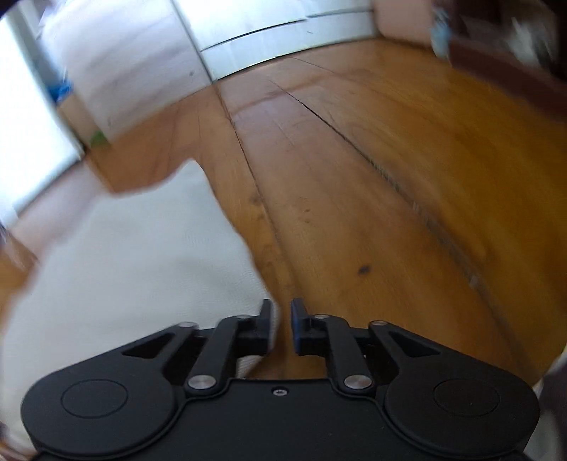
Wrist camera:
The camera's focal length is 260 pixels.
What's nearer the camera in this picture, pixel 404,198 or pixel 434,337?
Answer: pixel 434,337
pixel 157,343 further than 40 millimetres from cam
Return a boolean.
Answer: true
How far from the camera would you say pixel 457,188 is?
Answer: 216 millimetres
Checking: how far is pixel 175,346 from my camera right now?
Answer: 72 millimetres
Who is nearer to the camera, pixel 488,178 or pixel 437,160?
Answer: pixel 488,178
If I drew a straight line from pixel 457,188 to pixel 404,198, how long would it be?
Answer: 62 millimetres
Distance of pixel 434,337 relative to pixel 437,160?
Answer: 199 millimetres
